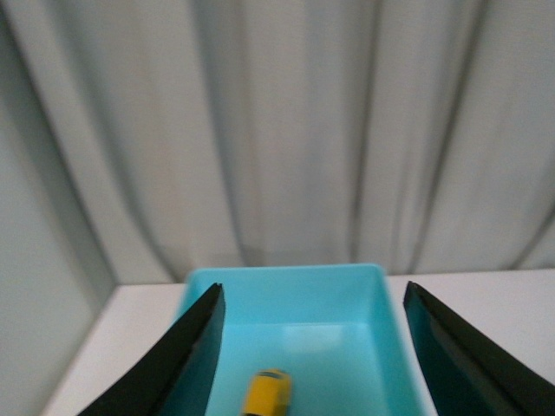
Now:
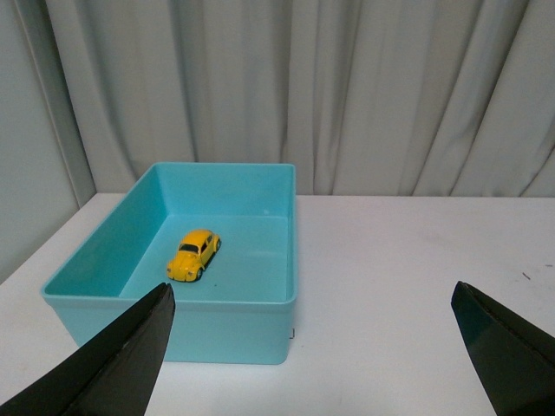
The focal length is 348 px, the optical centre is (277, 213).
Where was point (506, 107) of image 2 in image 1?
out of view
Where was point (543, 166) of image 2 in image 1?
out of view
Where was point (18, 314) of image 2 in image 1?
hidden
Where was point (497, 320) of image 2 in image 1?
on the gripper
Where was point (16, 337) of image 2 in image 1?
hidden
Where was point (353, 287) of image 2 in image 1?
hidden
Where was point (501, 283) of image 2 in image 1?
out of view
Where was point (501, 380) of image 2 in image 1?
on the gripper
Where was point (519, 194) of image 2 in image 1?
out of view
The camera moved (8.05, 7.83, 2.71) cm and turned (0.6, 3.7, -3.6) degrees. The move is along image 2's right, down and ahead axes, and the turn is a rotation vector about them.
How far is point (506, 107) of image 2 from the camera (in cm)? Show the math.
Same point in image 1: out of view, so can't triangulate
Depth ≈ 57.4 cm
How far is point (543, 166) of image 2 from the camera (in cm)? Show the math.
Same point in image 1: out of view, so can't triangulate
Depth ≈ 65.5 cm
